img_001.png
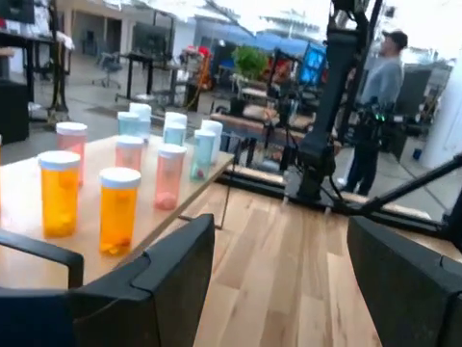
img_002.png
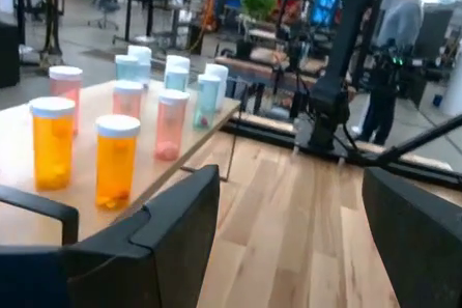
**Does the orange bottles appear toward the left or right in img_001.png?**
left

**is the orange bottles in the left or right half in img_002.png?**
left

